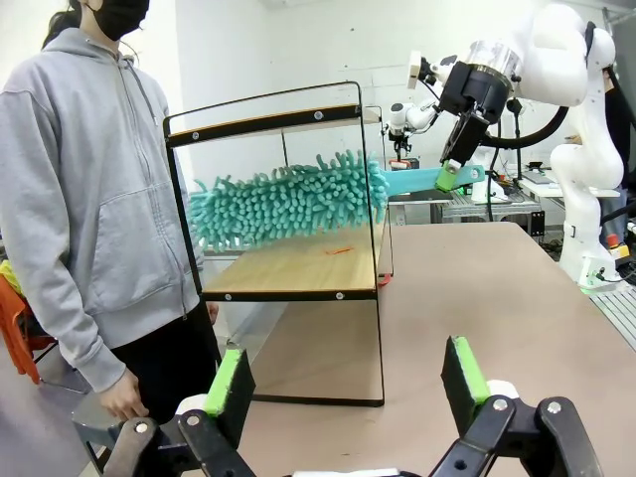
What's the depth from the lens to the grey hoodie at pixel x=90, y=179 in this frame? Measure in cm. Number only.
49.3
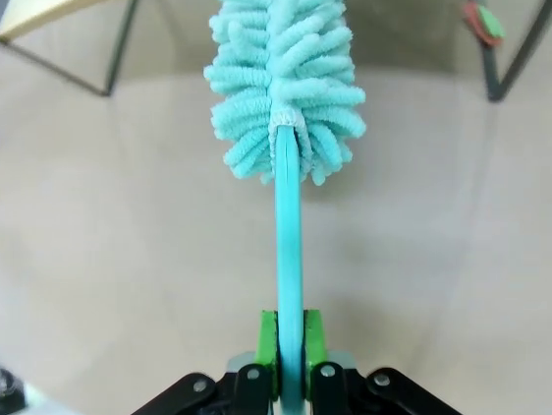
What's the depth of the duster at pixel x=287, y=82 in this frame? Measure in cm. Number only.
12.9
